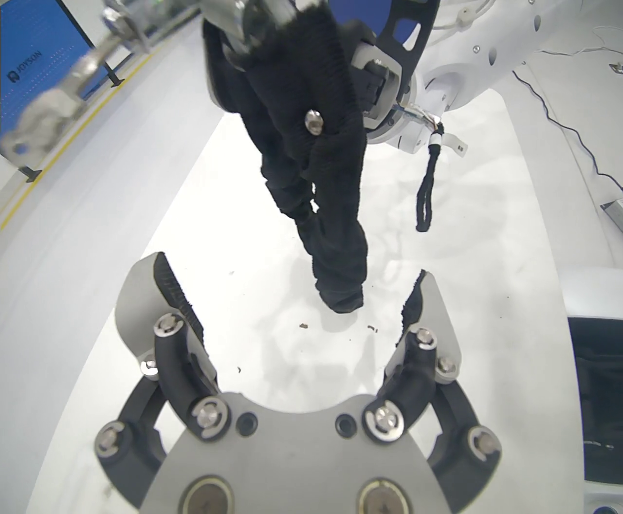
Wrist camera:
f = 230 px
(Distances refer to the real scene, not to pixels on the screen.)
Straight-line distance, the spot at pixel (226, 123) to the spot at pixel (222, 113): 154.5 cm.
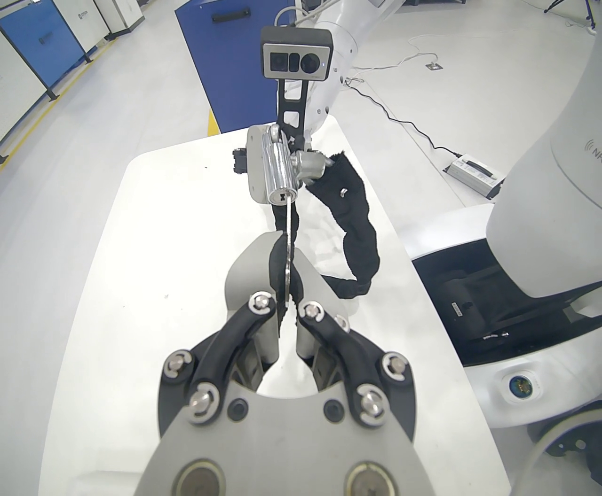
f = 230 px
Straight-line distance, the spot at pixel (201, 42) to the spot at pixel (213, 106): 25.1 cm.
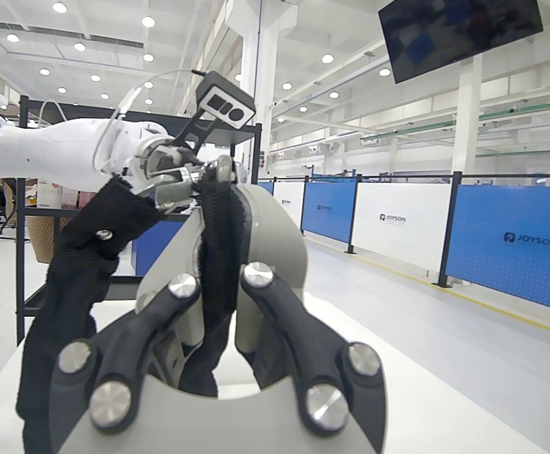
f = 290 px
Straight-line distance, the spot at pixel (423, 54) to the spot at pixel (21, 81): 676.3 cm.
